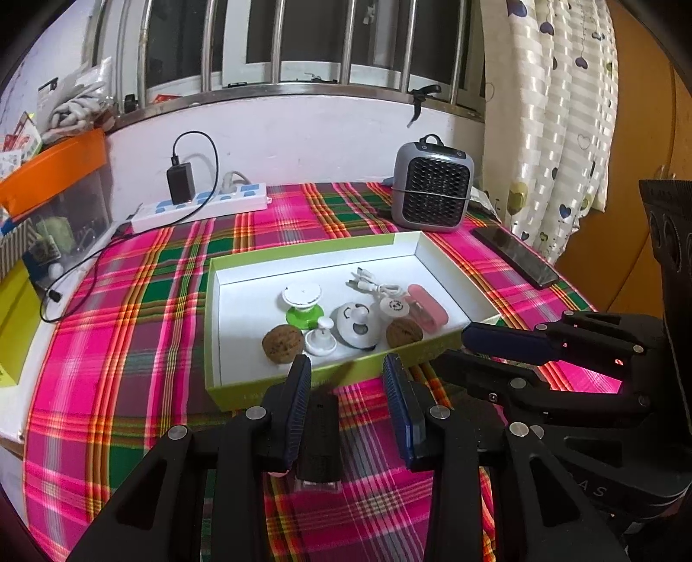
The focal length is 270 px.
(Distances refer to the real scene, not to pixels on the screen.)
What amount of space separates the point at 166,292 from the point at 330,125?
0.440 metres

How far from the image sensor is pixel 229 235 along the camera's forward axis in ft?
1.134

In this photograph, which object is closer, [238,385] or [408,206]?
[238,385]

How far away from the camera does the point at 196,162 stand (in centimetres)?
42.7

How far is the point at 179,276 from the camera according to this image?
27.3 cm

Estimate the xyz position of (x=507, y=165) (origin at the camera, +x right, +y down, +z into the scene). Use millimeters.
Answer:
(333, -264, 429)

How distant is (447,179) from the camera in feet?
1.094

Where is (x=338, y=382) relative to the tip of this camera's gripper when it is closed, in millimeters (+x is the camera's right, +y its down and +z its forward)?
(-5, 28, 51)

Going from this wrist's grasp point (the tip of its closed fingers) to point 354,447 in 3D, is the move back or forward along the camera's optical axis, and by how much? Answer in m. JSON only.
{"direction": "forward", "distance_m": 0.025}

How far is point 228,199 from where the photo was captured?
1.278ft

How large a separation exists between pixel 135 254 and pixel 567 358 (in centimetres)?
48.9

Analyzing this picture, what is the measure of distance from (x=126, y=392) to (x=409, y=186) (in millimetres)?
409

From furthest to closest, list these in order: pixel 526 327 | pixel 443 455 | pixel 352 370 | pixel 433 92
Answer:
pixel 433 92, pixel 526 327, pixel 352 370, pixel 443 455

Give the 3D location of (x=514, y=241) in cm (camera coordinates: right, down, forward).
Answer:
(29.5, -9.1, 39.4)

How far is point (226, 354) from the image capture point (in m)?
0.199

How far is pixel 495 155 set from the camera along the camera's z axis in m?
0.456

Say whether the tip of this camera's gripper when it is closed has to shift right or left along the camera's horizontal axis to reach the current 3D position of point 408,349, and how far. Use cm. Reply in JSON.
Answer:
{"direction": "right", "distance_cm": 4.4}

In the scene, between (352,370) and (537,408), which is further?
(352,370)

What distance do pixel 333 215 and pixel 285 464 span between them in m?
0.392

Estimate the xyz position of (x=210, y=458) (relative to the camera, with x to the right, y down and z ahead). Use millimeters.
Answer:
(-41, 49, 61)

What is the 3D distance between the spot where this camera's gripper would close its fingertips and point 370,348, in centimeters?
8.8

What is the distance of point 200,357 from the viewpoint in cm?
19.7

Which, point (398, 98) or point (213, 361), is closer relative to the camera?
point (213, 361)

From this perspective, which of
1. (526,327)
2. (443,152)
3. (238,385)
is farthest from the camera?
(443,152)

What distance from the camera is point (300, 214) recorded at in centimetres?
40.8

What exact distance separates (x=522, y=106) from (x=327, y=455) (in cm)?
58.9

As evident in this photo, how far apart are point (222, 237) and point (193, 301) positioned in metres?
0.134
